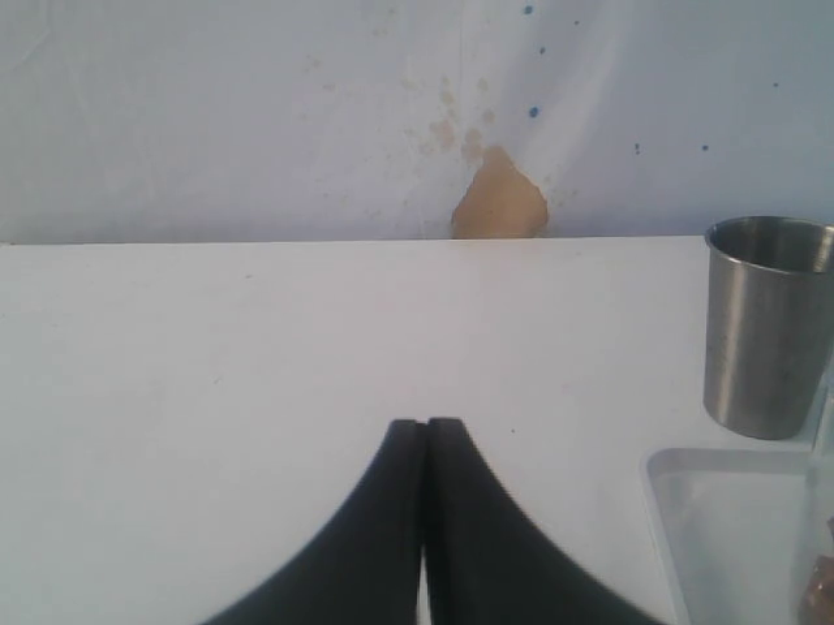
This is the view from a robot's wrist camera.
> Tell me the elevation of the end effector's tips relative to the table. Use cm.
19.4 cm
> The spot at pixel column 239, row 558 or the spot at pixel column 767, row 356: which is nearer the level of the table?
the spot at pixel column 239, row 558
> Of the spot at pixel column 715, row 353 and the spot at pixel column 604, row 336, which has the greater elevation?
the spot at pixel column 715, row 353
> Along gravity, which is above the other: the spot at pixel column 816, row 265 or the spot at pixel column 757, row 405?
the spot at pixel column 816, row 265
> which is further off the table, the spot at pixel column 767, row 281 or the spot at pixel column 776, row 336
the spot at pixel column 767, row 281
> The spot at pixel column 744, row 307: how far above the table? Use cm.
9.6 cm
